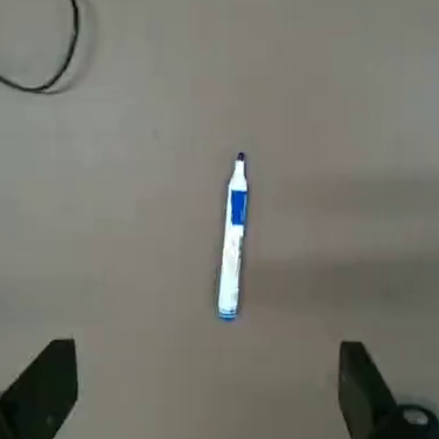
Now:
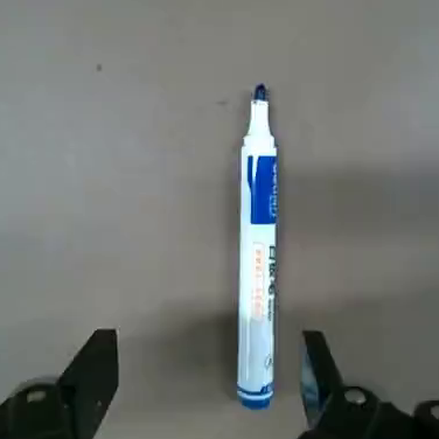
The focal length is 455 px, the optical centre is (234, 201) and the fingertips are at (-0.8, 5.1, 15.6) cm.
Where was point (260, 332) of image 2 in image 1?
[234, 277]
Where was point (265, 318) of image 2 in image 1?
[237, 270]
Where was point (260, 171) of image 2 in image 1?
[237, 198]
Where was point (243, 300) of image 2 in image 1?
[226, 260]
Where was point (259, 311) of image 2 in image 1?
[234, 266]
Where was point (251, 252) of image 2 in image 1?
[230, 237]
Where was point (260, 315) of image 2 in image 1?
[235, 268]
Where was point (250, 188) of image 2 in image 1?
[231, 206]
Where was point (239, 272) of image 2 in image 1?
[225, 246]
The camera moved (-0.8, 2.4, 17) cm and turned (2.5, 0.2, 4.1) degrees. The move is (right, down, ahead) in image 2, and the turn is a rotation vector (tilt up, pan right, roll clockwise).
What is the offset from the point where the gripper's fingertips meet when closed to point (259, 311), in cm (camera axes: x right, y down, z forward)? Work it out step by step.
Same point in image 1: (234, 266)
Lens distortion: small, but the point shifts too little to triangulate reliably
Estimated depth ≈ 18.7 cm
Right of the camera = (x − centre x) × depth / focal length = (259 − 234) × 18.7 / 455 = 1.0 cm
Down from the camera = (y − centre y) × depth / focal length = (311 − 201) × 18.7 / 455 = 4.5 cm
Offset = (right, down, depth) − fingertips = (1.0, 4.5, 18.7) − (-0.8, 5.1, 15.6) = (1.8, -0.6, 3.1) cm
Between the fingers? no
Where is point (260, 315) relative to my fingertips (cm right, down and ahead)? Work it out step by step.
Same point in image 1: (235, 268)
Lens distortion: small, but the point shifts too little to triangulate reliably
Estimated depth ≈ 18.7 cm
Right of the camera = (x − centre x) × depth / focal length = (260 − 234) × 18.7 / 455 = 1.1 cm
Down from the camera = (y − centre y) × depth / focal length = (315 − 201) × 18.7 / 455 = 4.7 cm
Offset = (right, down, depth) − fingertips = (1.1, 4.7, 18.7) − (-0.8, 5.1, 15.6) = (1.9, -0.4, 3.1) cm
Between the fingers? no
